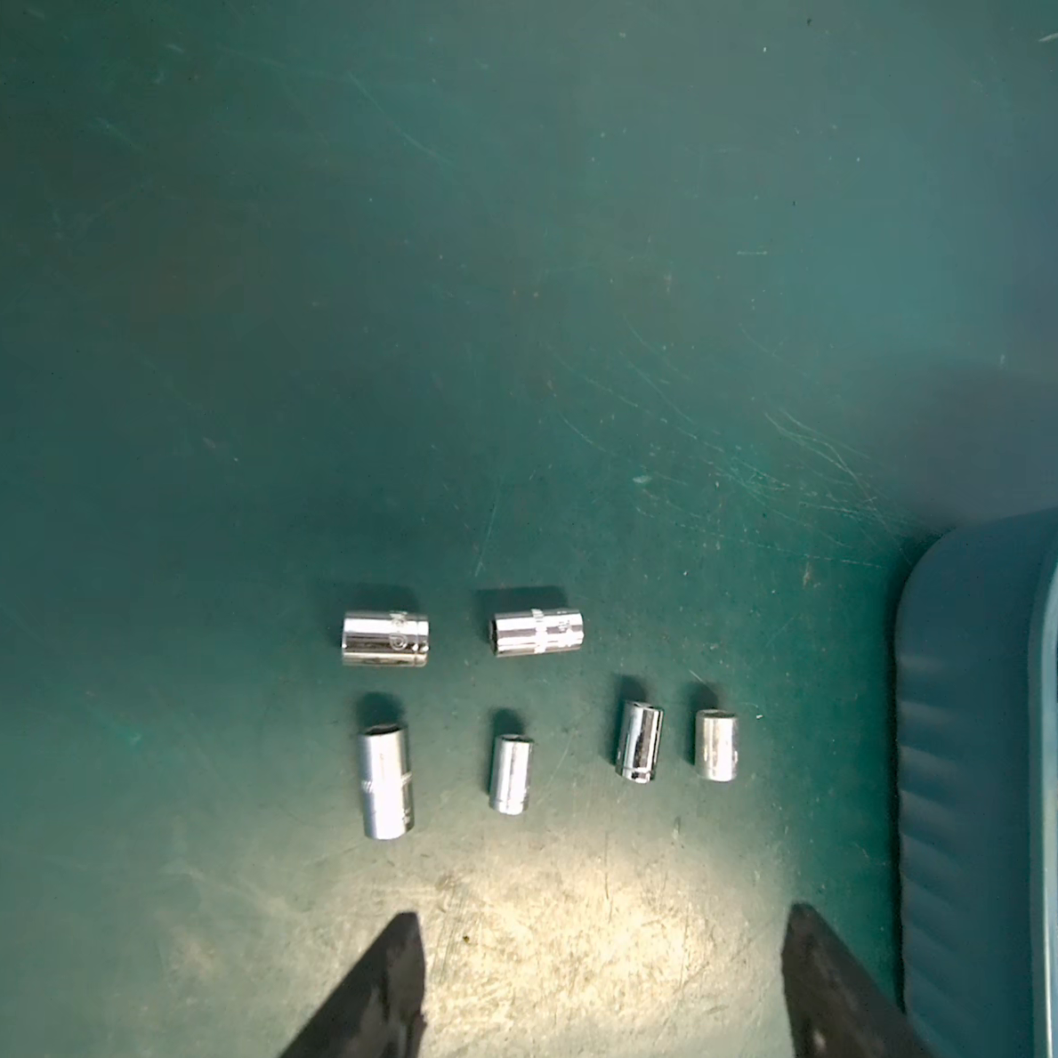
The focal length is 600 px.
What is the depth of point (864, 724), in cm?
21.9
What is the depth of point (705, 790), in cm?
19.5
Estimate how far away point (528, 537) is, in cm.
17.3
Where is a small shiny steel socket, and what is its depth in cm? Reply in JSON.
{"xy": [385, 769], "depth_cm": 15.0}
